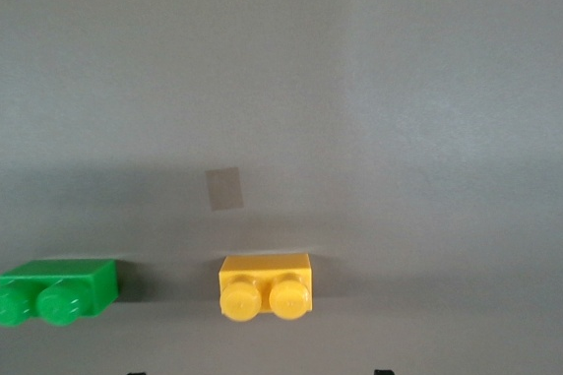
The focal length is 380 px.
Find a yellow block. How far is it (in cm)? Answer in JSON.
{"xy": [258, 283], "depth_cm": 26.1}
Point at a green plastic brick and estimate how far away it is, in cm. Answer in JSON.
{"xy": [59, 291], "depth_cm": 24.0}
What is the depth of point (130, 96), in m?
0.27
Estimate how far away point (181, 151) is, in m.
0.28
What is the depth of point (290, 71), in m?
0.27
